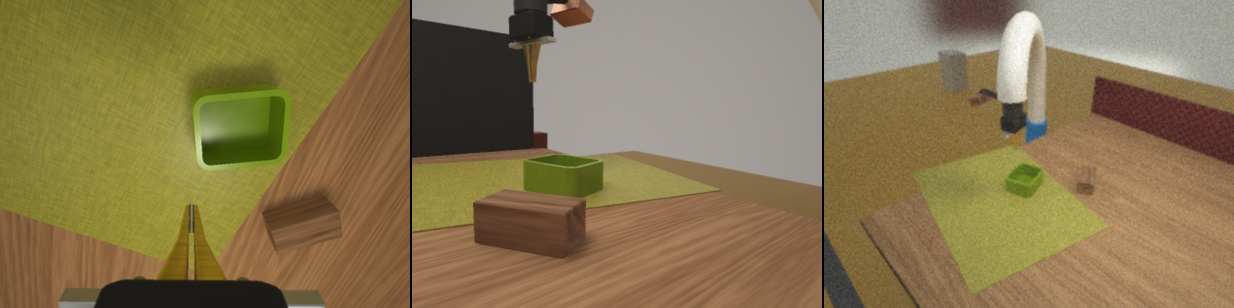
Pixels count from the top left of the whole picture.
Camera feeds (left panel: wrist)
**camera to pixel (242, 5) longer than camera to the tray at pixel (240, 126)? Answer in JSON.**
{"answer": false}

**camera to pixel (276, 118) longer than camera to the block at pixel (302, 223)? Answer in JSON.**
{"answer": false}

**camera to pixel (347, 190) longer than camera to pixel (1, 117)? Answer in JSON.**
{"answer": true}

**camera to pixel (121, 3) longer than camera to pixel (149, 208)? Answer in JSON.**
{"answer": false}

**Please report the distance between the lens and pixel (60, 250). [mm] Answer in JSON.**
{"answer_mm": 354}

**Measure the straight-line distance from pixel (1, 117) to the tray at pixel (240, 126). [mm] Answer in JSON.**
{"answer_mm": 298}

